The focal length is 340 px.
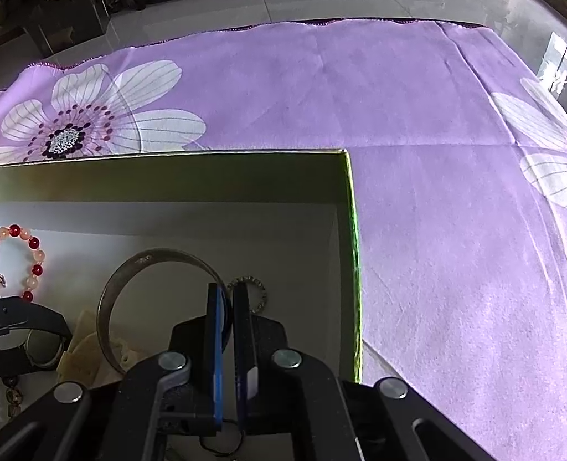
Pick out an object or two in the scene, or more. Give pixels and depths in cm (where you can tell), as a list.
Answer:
- plain silver bangle [122, 282]
- purple flowered cloth [426, 112]: 24.6 cm
- black wristwatch [13, 332]

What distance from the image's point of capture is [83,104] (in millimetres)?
277

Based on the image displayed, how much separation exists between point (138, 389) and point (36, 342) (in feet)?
0.480

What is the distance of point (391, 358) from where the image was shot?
0.159 m

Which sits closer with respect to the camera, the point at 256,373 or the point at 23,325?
the point at 256,373

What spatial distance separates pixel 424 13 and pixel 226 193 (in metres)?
1.587

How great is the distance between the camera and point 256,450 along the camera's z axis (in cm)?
13.6

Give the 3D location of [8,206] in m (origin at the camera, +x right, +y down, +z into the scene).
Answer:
(-0.183, -0.013, 0.174)

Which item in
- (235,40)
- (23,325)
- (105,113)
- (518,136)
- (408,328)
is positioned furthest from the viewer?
(235,40)

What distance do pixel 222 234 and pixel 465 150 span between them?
0.186m

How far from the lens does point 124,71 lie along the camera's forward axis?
11.59 inches

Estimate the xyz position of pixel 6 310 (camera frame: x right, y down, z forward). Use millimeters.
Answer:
(-130, 42, 121)

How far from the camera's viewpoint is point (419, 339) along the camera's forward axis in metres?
0.163

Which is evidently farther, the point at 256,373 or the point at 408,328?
the point at 408,328

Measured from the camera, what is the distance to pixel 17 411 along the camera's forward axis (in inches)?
5.27

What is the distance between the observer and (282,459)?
0.134 m

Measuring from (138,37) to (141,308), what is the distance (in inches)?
57.01

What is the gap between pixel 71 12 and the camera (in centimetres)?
108.4
